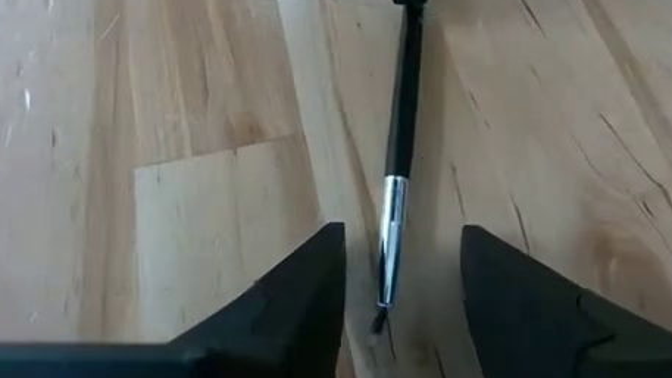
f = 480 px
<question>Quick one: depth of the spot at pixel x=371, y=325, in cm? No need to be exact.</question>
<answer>11</answer>
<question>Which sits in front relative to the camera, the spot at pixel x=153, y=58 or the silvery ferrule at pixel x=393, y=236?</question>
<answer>silvery ferrule at pixel x=393, y=236</answer>
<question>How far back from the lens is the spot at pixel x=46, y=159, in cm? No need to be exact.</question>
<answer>13</answer>
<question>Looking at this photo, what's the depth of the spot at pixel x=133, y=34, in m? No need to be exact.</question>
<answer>0.14</answer>
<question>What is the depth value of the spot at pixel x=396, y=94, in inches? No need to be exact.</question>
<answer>5</answer>
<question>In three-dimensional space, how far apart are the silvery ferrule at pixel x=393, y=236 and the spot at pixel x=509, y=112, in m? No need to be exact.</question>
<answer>0.05</answer>
